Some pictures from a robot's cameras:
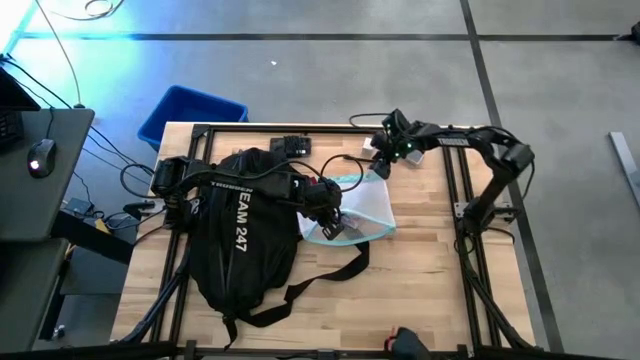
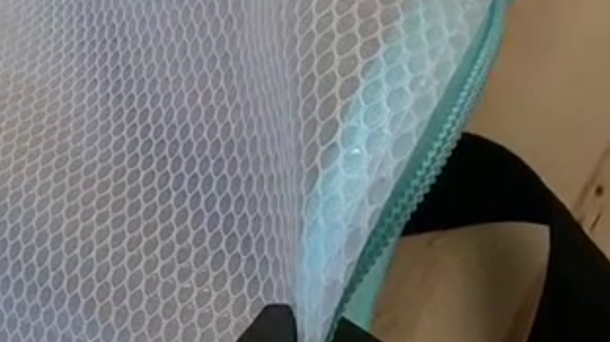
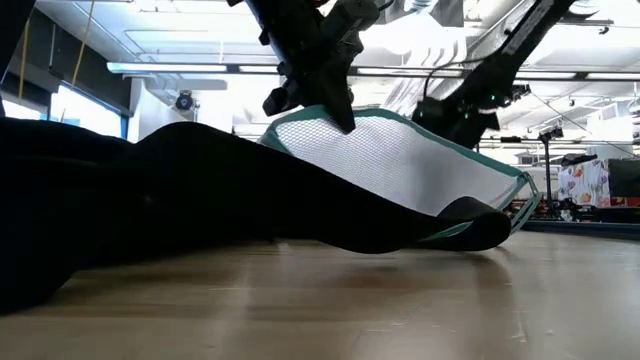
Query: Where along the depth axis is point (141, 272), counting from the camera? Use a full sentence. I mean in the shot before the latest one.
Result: The estimated depth of point (141, 272) from the camera is 17.7 cm.
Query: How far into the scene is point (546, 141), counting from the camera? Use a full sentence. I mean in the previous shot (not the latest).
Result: Point (546, 141) lies at roughly 29.0 cm from the camera.
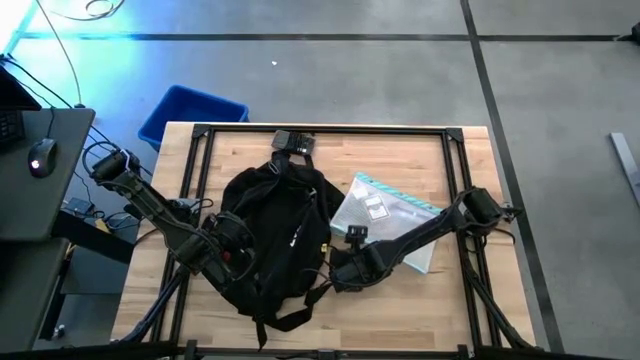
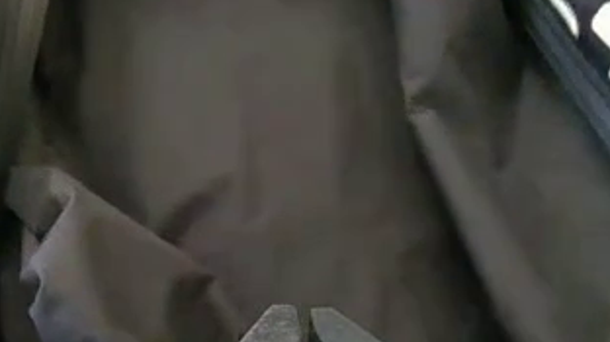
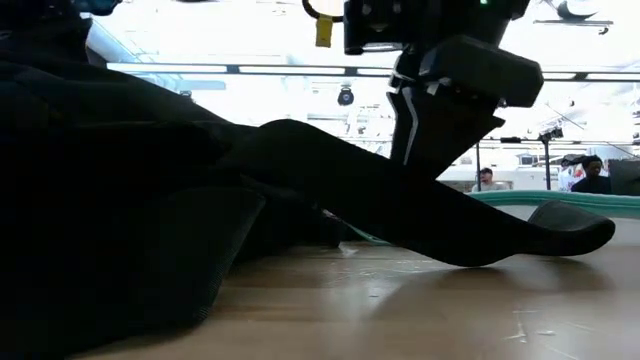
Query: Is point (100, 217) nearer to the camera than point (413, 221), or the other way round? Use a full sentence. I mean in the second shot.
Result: Between point (413, 221) and point (100, 217), the one that comes first in depth is point (100, 217).
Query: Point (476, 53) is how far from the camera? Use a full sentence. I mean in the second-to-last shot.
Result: The distance between the camera and point (476, 53) comes out to 22.2 cm.
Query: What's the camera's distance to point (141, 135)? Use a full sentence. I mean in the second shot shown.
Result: From where the picture was taken, point (141, 135) is about 19.2 cm away.
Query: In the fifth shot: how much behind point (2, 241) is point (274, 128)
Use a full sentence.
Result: The distance from the camera to point (274, 128) minus the distance to point (2, 241) comes out to 3.3 cm.
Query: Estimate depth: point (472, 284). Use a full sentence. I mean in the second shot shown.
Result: Looking through the camera, point (472, 284) is about 26.2 cm away.
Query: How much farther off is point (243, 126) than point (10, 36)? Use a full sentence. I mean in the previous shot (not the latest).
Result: The difference in camera distance, point (243, 126) minus point (10, 36), is 3.7 cm.
